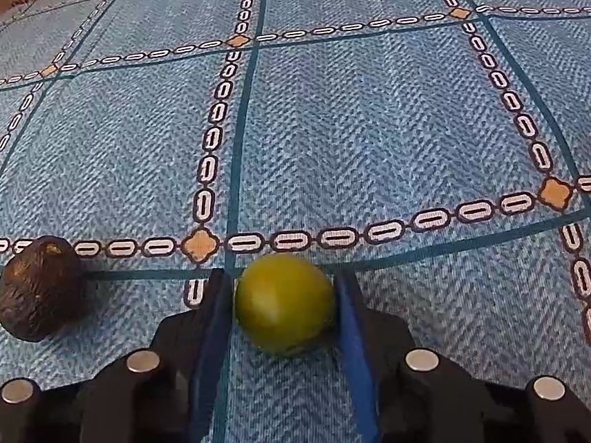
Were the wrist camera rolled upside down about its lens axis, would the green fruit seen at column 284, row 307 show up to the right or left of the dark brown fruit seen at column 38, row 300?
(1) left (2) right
(1) left
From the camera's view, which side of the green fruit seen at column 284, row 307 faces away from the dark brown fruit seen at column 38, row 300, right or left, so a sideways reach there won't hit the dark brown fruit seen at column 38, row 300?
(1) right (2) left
(1) right
